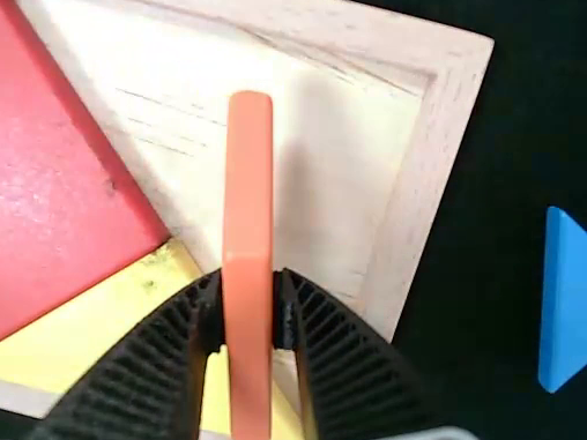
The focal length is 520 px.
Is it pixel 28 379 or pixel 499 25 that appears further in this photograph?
pixel 28 379

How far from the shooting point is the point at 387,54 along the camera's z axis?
0.395 ft

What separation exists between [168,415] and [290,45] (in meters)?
0.085

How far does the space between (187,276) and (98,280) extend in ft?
0.077

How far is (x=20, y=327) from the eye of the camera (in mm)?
139

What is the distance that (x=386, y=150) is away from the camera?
0.420 feet

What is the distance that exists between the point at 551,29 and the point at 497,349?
0.264ft

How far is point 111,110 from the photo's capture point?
0.128 meters

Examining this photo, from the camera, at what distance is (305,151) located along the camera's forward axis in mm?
129

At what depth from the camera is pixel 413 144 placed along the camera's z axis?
4.97 inches

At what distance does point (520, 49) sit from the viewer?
123mm

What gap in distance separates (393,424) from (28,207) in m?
0.102

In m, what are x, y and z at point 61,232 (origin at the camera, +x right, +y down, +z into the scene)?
(-0.059, 0.003, 0.133)

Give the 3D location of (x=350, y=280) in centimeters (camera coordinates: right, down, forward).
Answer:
(1.5, 1.6, 13.6)

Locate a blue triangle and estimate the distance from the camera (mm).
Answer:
(585, 297), 128 mm

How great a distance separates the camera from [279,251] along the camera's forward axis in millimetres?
135
